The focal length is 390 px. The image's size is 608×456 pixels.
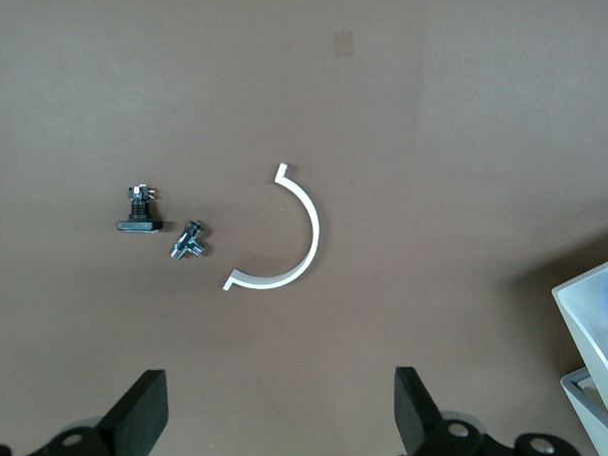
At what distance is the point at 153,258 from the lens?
561 mm

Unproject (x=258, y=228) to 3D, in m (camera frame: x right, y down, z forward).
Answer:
(-0.064, 0.000, 0.541)

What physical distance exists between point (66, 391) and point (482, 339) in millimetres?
657

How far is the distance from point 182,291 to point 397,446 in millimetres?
418

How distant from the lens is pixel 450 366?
22.54 inches

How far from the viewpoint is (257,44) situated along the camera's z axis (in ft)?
1.601

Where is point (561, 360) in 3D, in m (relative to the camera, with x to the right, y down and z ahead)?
(0.380, 0.196, 0.560)

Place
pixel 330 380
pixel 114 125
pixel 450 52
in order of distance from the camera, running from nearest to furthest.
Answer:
pixel 450 52, pixel 114 125, pixel 330 380

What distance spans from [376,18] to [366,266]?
321mm

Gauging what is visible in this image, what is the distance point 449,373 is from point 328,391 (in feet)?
0.606

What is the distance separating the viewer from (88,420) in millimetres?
632

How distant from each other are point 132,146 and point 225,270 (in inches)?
8.38

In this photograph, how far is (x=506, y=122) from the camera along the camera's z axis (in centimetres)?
49.1

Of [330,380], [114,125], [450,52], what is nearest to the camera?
[450,52]

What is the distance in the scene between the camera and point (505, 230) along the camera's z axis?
1.715ft

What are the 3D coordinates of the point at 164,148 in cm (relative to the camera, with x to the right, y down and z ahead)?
(-18.9, -10.8, 52.4)

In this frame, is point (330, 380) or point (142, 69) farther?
point (330, 380)

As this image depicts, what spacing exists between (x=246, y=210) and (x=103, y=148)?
0.212 metres

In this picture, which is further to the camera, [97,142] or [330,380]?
[330,380]

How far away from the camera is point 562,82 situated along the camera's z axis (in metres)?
0.477

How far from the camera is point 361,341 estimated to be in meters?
0.572

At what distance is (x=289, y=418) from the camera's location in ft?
1.999

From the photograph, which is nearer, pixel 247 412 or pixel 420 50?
pixel 420 50
